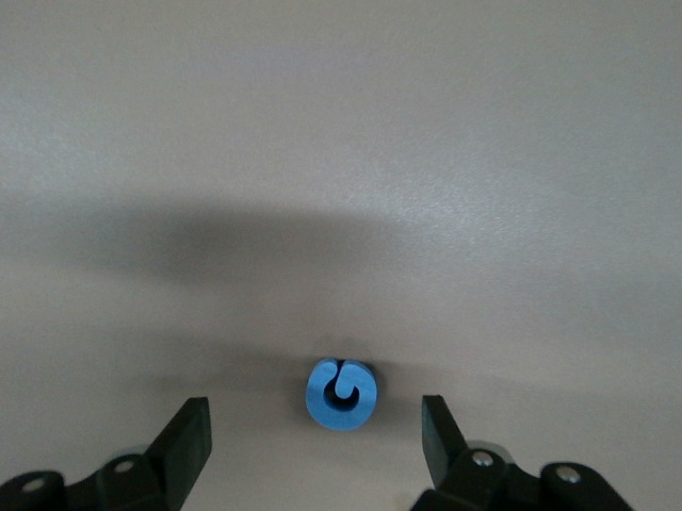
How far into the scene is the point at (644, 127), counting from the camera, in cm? Approx. 18.0cm.
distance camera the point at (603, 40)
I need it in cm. Approx. 17.8cm.
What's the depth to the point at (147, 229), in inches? Approx. 7.2in.
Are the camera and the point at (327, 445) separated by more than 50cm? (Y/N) N.
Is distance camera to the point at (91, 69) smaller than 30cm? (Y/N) Y.
